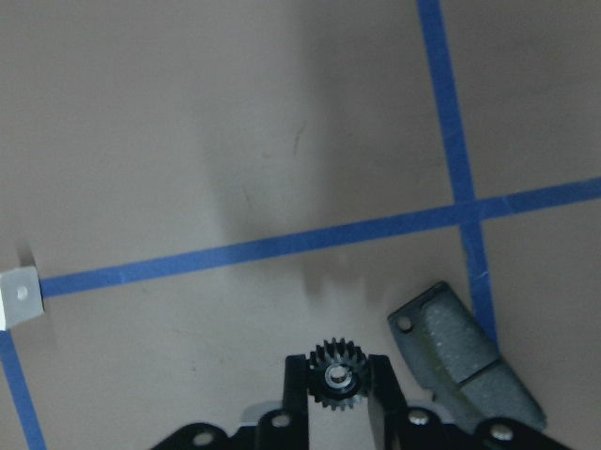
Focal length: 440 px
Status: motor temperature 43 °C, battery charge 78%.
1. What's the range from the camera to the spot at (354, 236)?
209 millimetres
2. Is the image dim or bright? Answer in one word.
Dim
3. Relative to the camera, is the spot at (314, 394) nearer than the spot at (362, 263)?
yes
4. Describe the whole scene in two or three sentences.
A black gripper at the bottom of the view holds a small dark toothed gear above a plain, light surface. Blue lines cross the surface, and a dark grey rectangular part with a hole near one end lies to the right. A small pale piece sits on a blue line at the left edge.
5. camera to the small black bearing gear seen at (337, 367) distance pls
149 millimetres
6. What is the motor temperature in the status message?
43 °C
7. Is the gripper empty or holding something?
Holding something
